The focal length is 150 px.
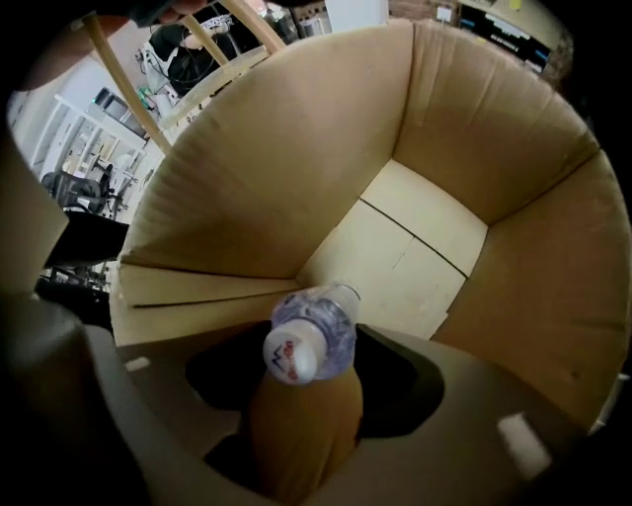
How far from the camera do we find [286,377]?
0.061 metres

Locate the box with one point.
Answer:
(295,148)

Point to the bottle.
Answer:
(302, 346)
